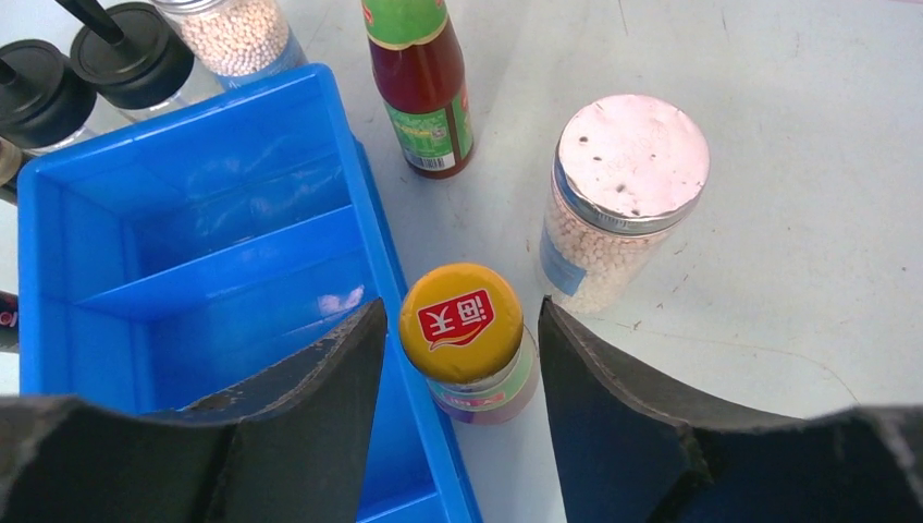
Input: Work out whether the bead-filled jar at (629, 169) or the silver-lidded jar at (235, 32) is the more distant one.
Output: It's the silver-lidded jar.
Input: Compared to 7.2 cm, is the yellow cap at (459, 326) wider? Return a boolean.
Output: false
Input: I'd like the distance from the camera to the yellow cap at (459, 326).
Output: I'd estimate 12.1 cm.
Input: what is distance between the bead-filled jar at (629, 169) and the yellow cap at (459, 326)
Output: Just about 9.9 cm.
